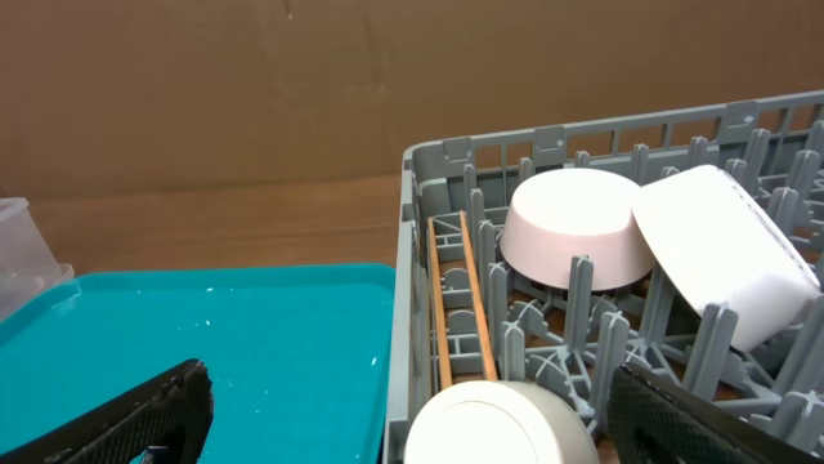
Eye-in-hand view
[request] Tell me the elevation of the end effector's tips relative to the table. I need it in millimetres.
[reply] 175 mm
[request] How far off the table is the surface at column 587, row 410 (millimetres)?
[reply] 19 mm
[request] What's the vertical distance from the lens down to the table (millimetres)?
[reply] 254 mm
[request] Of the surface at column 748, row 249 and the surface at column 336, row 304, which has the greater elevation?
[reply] the surface at column 748, row 249
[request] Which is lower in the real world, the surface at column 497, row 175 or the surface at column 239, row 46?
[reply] the surface at column 497, row 175
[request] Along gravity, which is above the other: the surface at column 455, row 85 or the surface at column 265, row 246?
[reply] the surface at column 455, row 85
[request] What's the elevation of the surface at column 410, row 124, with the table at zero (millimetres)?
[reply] 72 mm
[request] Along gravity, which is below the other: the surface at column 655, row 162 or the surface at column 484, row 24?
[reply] the surface at column 655, row 162
